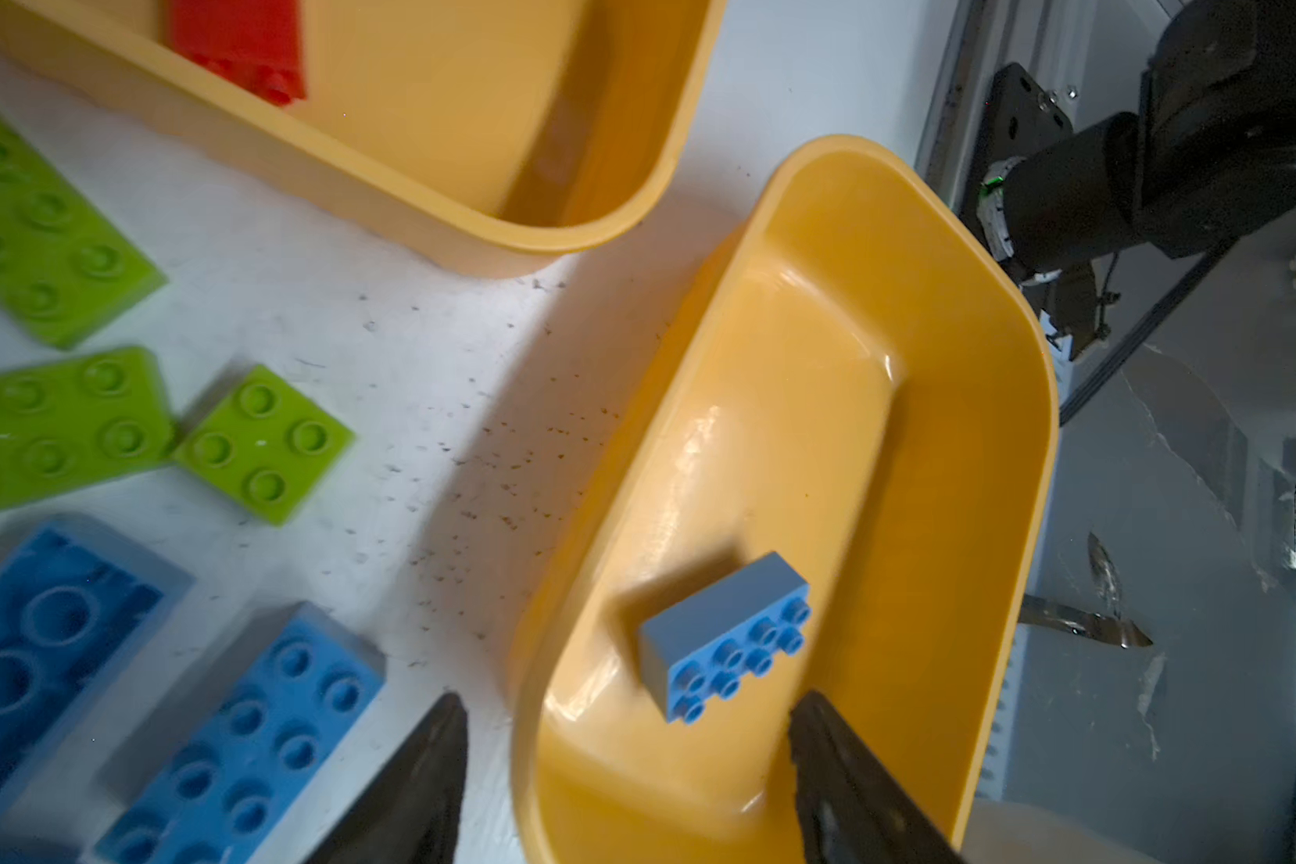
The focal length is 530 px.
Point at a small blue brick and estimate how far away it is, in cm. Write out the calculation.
Pixel: (717, 636)
Endpoints: (646, 686), (808, 587)
Size in the image = sqrt((808 - 646)^2 + (686 - 587)^2) = 190 px
Physical size ≈ 7.0 cm
Depth = focal length * physical size / size in the image = 530 * 7.0 / 190 = 19.5 cm
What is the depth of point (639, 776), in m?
0.198
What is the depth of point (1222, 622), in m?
0.383
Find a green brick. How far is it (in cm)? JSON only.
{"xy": [87, 265], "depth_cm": 14.0}
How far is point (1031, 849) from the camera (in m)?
0.219
